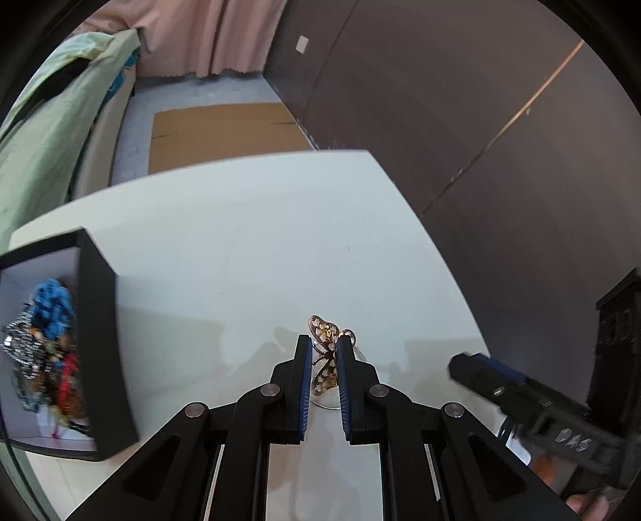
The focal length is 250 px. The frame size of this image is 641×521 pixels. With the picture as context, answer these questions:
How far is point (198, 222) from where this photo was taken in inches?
6.68

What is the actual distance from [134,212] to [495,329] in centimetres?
71.1

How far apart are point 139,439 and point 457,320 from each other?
0.276 meters

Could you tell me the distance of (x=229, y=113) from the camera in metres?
0.905

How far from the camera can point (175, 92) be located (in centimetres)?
87.6

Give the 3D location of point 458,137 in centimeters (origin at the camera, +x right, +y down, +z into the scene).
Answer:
(32.6, -33.8, 45.7)

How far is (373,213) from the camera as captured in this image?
23.4cm

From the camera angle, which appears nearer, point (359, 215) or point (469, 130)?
point (359, 215)

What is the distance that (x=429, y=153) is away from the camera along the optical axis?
542mm

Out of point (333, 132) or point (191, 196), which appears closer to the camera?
point (191, 196)

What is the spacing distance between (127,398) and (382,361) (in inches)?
7.02

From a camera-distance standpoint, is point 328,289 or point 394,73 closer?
point 328,289

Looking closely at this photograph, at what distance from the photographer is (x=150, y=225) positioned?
15.4 centimetres

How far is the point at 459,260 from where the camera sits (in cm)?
56.3

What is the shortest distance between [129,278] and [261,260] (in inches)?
3.95

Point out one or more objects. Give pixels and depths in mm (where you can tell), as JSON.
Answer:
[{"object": "gold butterfly-shaped earring", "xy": [325, 333]}, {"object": "white table", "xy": [240, 249], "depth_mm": 174}, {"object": "black box", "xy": [100, 341]}]

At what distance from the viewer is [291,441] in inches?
2.55

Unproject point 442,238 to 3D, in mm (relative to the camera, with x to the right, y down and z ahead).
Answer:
(316, -105, 592)
